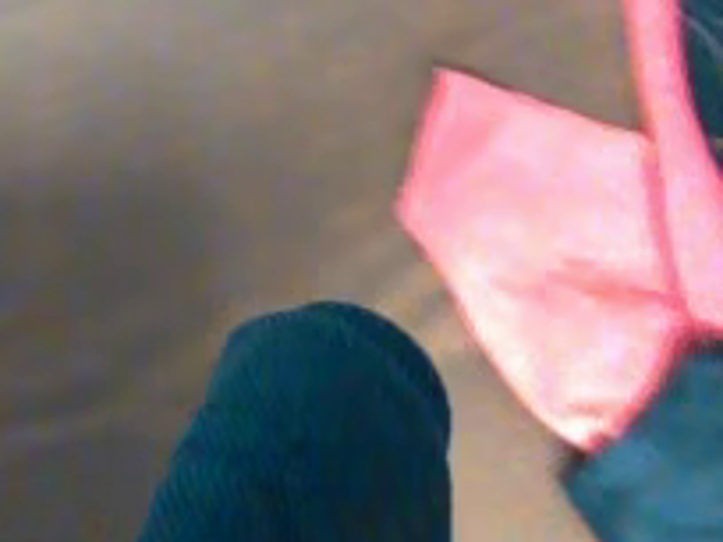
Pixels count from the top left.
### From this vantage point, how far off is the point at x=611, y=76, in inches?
19.1 in.

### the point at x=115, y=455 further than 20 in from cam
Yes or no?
No.

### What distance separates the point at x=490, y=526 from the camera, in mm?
426 mm.

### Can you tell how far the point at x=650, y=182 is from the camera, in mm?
465 mm.

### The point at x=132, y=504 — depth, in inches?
16.3 in.

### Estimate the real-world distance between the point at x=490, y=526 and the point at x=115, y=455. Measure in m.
0.137 m.

